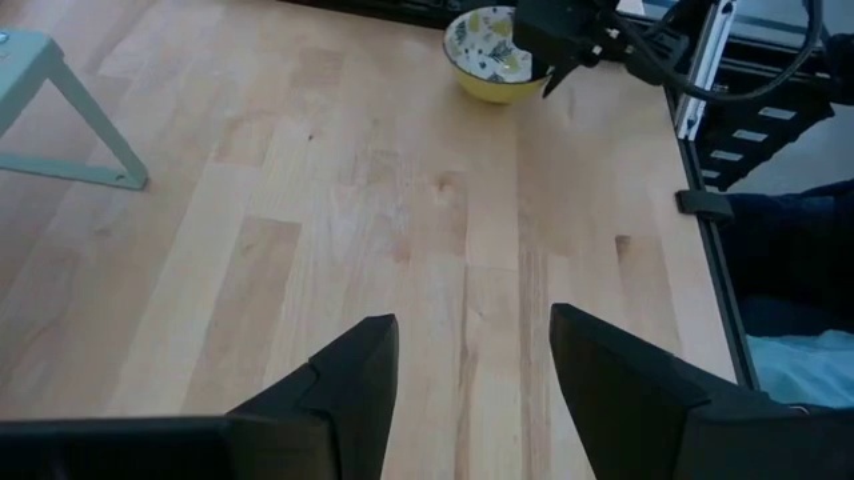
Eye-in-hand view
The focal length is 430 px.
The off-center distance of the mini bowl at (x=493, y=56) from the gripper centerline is 5.5 centimetres right.
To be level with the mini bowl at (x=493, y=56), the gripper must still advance 40.2 centimetres.
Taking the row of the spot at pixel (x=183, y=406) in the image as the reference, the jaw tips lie above it.
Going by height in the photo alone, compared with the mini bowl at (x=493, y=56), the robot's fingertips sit lower.
